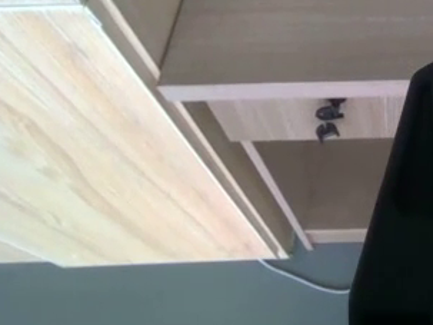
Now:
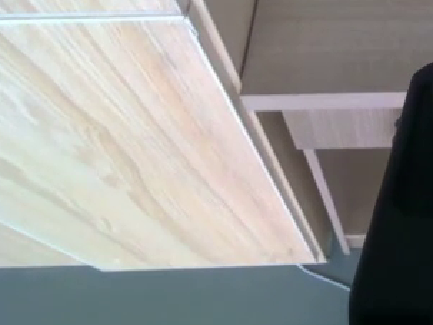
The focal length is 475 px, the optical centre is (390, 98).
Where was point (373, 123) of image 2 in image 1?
[298, 114]
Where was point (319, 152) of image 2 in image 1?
[256, 144]
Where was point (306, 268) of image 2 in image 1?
[268, 263]
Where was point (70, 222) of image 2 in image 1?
[20, 216]
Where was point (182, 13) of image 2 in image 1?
[80, 2]
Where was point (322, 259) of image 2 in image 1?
[282, 254]
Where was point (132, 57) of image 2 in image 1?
[41, 47]
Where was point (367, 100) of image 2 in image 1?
[285, 91]
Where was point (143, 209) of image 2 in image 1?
[90, 203]
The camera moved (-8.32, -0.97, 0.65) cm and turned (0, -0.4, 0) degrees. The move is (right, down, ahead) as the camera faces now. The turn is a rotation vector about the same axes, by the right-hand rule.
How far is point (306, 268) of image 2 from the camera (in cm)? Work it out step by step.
Same point in image 1: (268, 263)
Lens distortion: small
With the camera's turn undone = (268, 263) rotated by (0, 0.4, 0) degrees = (272, 263)
Parallax in x = 272 - 306 = -34 px
Pixels from centre = 272 - 390 = -118 px
Depth = (focal length · move right - pixels from centre · move ahead) / parallax = (475 · (-8.32) - (-118) · 0.65) / (-34) = (-3952 - (-76.7)) / (-34) = -3875.3 / (-34) = 114.0 cm
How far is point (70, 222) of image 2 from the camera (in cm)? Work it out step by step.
Same point in image 1: (20, 216)
Lens distortion: small
With the camera's turn undone = (20, 216) rotated by (0, 0.4, 0) degrees = (25, 215)
Parallax in x = 25 - 70 = -45 px
Pixels from centre = 25 - 390 = -365 px
Depth = (focal length · move right - pixels from centre · move ahead) / parallax = (475 · (-8.32) - (-365) · 0.65) / (-45) = (-3952 - (-237.25)) / (-45) = -3714.75 / (-45) = 82.5 cm
